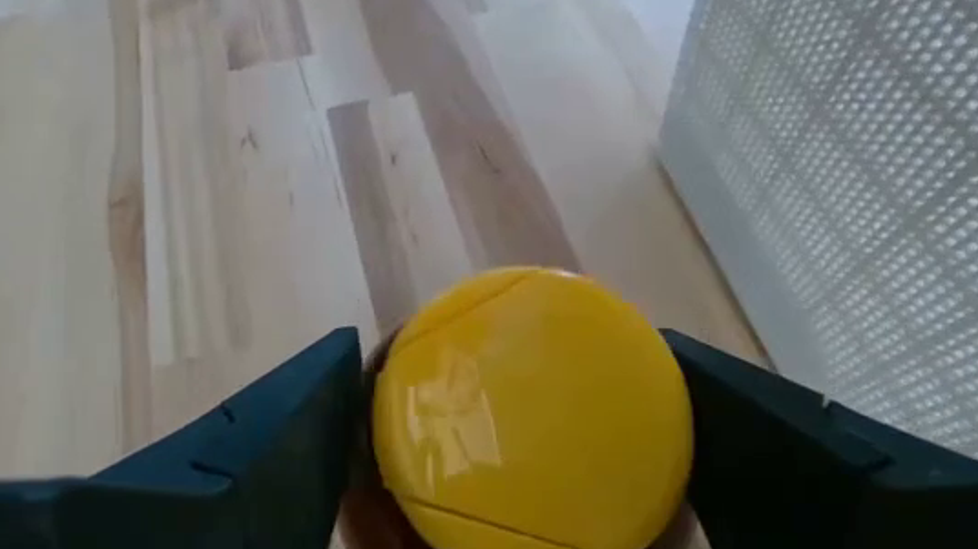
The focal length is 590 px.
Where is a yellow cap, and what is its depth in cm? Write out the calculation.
Pixel: (533, 442)
Endpoints: (373, 422), (690, 422)
Apparent size = 690 − 373 = 317 px
Physical size ≈ 4.6 cm
Depth = focal length × physical size / apparent size = 590 × 4.6 / 317 = 8.6 cm
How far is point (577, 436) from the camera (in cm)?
8.1
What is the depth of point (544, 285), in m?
0.090
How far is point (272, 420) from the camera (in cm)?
7.1
